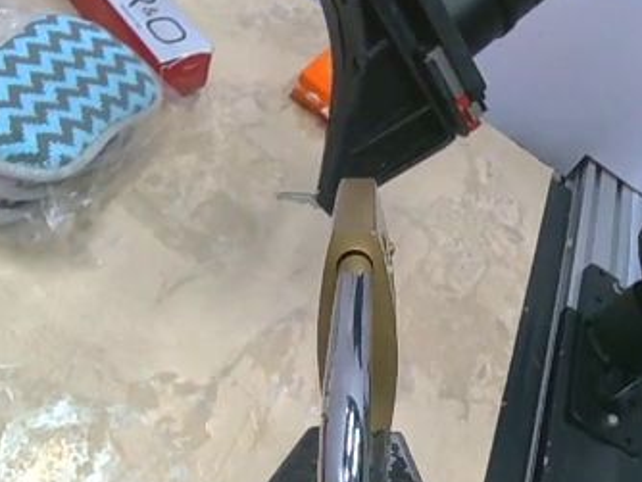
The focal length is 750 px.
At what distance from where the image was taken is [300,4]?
0.770 m

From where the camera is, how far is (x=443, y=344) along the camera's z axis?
0.538 m

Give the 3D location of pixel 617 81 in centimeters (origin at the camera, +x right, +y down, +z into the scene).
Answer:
(31.0, -16.6, 77.2)

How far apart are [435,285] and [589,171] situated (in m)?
0.333

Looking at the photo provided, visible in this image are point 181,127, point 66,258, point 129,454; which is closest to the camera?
point 129,454

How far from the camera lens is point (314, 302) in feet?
1.672

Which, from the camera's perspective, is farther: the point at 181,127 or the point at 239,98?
the point at 239,98

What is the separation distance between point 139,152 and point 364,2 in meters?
0.206

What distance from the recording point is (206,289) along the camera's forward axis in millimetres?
477

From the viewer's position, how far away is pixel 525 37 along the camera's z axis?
0.778 metres

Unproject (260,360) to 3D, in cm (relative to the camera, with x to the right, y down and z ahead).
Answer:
(-3.6, 7.3, 45.7)

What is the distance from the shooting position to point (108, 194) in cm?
49.3

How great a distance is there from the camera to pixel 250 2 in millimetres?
728

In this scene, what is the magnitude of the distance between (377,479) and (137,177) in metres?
0.430

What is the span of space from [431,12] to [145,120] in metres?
0.206

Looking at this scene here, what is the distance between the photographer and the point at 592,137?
816mm

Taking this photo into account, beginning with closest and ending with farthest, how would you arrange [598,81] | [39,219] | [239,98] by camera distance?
1. [39,219]
2. [239,98]
3. [598,81]

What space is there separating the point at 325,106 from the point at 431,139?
247 mm

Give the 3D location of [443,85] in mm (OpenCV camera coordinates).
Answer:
(62, -78, 383)

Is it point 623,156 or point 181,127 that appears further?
point 623,156

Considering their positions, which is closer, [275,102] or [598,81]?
[275,102]

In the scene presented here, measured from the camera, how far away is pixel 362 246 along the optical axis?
0.496 ft

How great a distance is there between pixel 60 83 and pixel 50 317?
13.6 centimetres
